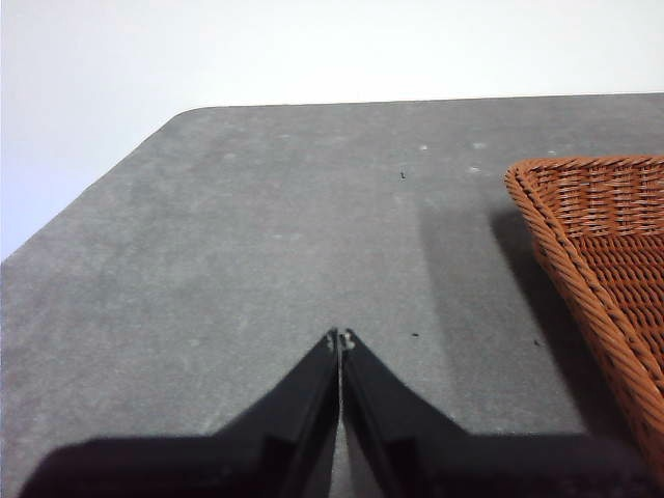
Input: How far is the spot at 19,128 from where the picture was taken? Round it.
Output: 77 centimetres
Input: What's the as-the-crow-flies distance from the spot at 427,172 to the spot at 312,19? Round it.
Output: 33 centimetres
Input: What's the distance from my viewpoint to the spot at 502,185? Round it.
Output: 47 centimetres
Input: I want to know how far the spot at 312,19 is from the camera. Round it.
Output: 68 centimetres
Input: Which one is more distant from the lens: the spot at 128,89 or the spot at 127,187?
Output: The spot at 128,89
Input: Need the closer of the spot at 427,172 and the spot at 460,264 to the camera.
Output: The spot at 460,264
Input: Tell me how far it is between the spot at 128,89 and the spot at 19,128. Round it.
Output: 20 centimetres
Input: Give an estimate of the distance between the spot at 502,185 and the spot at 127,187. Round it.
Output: 40 centimetres
